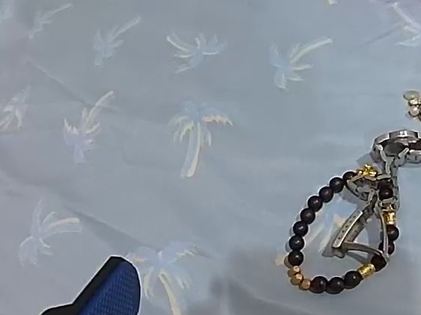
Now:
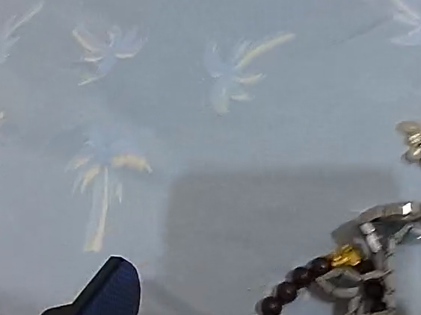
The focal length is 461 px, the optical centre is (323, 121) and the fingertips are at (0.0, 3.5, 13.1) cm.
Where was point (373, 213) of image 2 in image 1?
[383, 137]
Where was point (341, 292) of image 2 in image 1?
[362, 189]
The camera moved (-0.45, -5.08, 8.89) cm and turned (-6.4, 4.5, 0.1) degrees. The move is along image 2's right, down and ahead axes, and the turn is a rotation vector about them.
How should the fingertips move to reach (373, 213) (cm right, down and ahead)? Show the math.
In image 1: (383, 137)
Lens distortion: small
Corrected for the turn = (383, 137) rotated by (6.4, -4.5, -0.1) degrees = (347, 85)
Parallax in y = 85 - 213 = -128 px
Pixels from centre = 85 - 121 = -36 px
Depth = (focal length * move down - pixels from centre * move ahead) / parallax = (461 * (-5.08) - (-36) * 8.89) / (-128) = (-2341.88 - (-320.04)) / (-128) = -2021.84 / (-128) = 15.8 cm
Right of the camera = (x - centre x) * depth / focal length = (373 - 323) * 15.8 / 461 = 1.7 cm
Down from the camera = (y - centre y) * depth / focal length = (213 - 121) * 15.8 / 461 = 3.2 cm
Offset = (right, down, depth) - fingertips = (1.7, 3.2, 15.8) - (0.0, 3.5, 13.1) = (1.7, -0.3, 2.7) cm
Between the fingers? no
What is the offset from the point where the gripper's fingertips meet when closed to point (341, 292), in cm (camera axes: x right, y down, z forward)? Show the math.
In image 1: (362, 189)
Lens distortion: large, but it has little effect on this depth
Corrected for the turn = (362, 189) rotated by (6.4, -4.5, -0.1) degrees = (326, 137)
Parallax in y = 137 - 292 = -155 px
Pixels from centre = 137 - 121 = 16 px
Depth = (focal length * move down - pixels from centre * move ahead) / parallax = (461 * (-5.08) - 16 * 8.89) / (-155) = (-2341.88 - 142.24) / (-155) = -2484.12 / (-155) = 16.0 cm
Right of the camera ~ 0.6 cm
Down from the camera ~ 6.3 cm
Offset = (right, down, depth) - fingertips = (0.6, 6.3, 16.0) - (0.0, 3.5, 13.1) = (0.6, 2.8, 2.9) cm
Between the fingers? no
